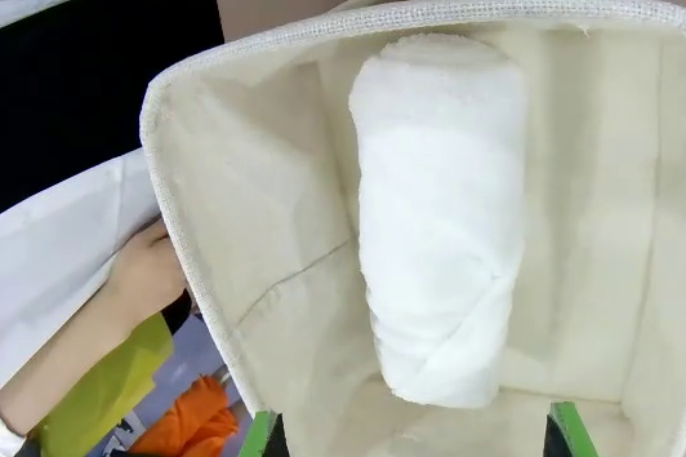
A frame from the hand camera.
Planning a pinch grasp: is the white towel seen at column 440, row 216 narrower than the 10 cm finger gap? yes
